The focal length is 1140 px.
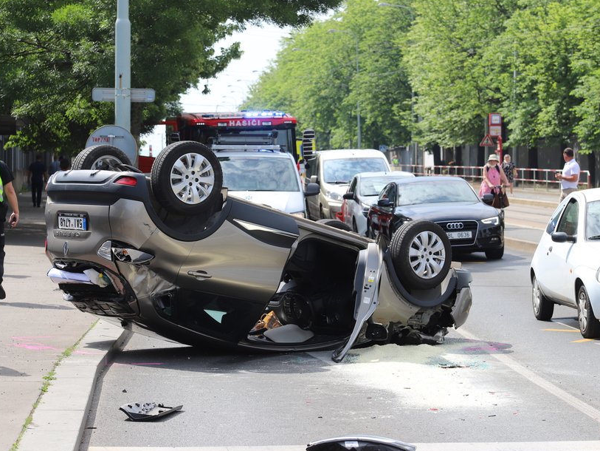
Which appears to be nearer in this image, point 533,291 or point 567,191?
point 533,291

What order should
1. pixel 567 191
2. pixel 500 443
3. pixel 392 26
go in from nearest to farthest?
pixel 500 443, pixel 567 191, pixel 392 26

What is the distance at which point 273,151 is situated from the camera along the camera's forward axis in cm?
1946

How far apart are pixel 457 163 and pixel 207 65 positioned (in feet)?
148

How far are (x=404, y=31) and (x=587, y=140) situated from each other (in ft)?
95.6

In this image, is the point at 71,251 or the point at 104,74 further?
the point at 104,74

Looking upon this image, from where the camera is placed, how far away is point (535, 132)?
2194 inches

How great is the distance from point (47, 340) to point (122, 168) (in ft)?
5.45

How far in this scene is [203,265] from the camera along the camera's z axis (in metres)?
9.07

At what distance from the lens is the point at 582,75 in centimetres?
5021

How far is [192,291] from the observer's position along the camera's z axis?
9.14 m

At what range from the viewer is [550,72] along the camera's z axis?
5197cm

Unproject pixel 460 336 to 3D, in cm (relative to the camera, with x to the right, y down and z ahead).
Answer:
(153, 106, 1086)

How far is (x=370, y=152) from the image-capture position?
2878 cm

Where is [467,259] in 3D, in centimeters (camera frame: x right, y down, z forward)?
(300, 60, 2038)

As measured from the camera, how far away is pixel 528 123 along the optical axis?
55.8m

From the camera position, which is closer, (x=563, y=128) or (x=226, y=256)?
(x=226, y=256)

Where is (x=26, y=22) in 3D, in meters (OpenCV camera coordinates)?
(-5.82, -4.32, 24.08)

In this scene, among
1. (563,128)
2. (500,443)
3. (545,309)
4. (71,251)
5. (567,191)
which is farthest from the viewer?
(563,128)

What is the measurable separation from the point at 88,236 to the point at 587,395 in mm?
3903

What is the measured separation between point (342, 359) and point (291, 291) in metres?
1.32

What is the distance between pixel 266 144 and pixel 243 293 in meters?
17.6

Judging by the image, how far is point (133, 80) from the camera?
77.8 feet
